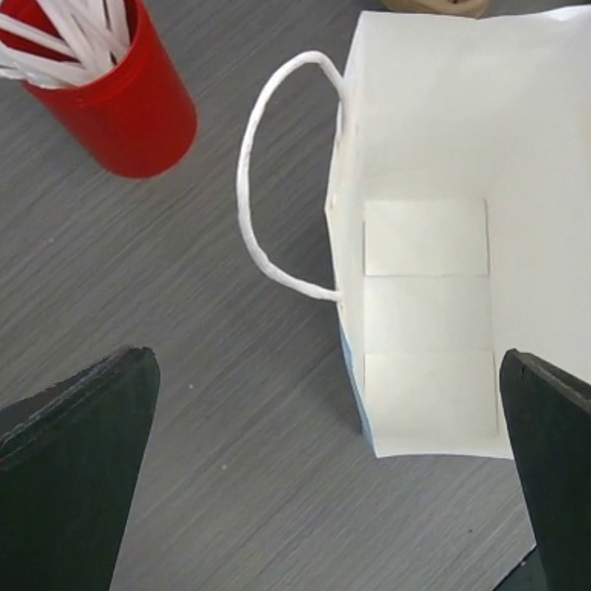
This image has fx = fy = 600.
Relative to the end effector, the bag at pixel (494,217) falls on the right.
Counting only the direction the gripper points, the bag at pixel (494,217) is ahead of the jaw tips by 30.1 cm.
